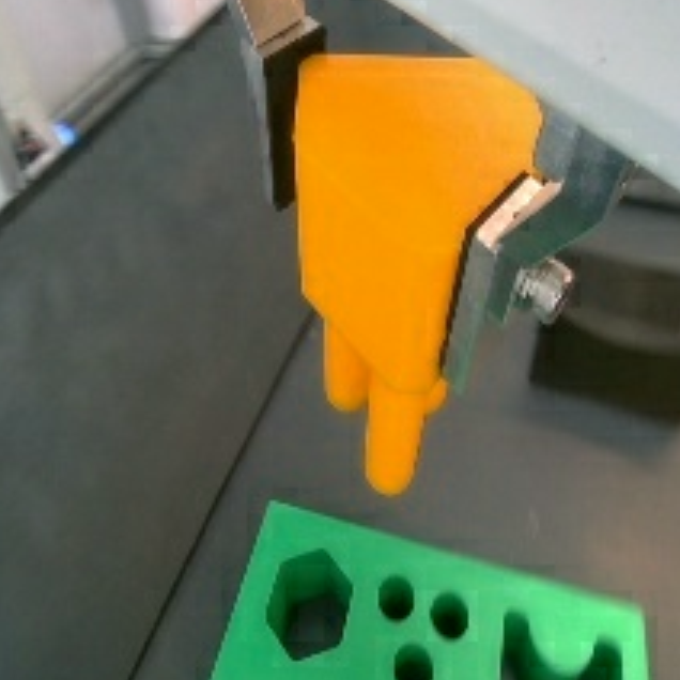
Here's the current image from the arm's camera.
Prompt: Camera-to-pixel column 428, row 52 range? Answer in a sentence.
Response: Pixel column 428, row 52 is at a depth of 617 mm.

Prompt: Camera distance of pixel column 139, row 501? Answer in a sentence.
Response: Pixel column 139, row 501 sits 357 mm from the camera.

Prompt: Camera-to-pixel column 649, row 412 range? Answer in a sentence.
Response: Pixel column 649, row 412 sits 399 mm from the camera.

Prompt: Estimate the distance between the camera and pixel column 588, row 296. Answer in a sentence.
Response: The estimated depth of pixel column 588, row 296 from the camera is 462 mm.

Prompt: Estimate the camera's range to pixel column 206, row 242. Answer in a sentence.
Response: The camera's distance to pixel column 206, row 242 comes out to 437 mm.

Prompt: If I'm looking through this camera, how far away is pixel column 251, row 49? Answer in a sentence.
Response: From the lens, pixel column 251, row 49 is about 136 mm away.

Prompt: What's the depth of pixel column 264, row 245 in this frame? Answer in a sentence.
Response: Pixel column 264, row 245 appears at a camera distance of 477 mm.

